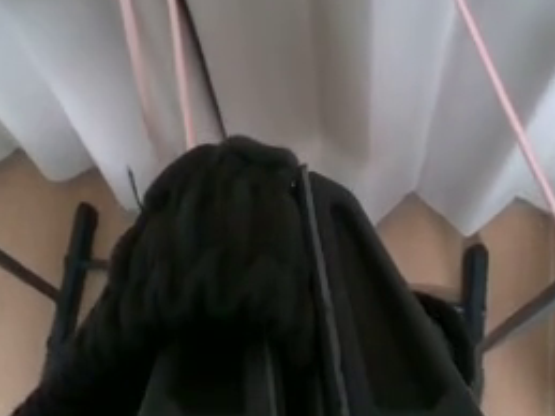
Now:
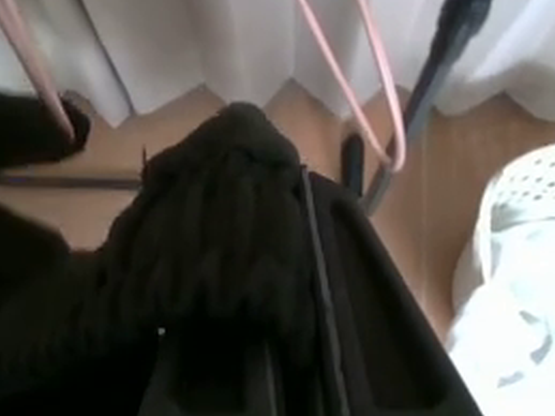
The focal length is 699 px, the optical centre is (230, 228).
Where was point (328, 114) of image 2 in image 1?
[451, 228]
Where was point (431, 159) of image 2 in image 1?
out of view
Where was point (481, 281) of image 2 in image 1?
out of view
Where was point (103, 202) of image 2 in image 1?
hidden
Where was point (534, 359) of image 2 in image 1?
out of view
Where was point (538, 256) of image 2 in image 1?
out of view
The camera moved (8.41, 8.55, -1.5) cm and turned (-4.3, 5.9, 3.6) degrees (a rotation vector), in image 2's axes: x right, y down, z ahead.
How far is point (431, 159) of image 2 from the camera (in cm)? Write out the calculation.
Same point in image 1: out of view, so can't triangulate
Depth ≈ 136.5 cm
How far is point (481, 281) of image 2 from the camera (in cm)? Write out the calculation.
Same point in image 1: out of view, so can't triangulate
Depth ≈ 93.0 cm
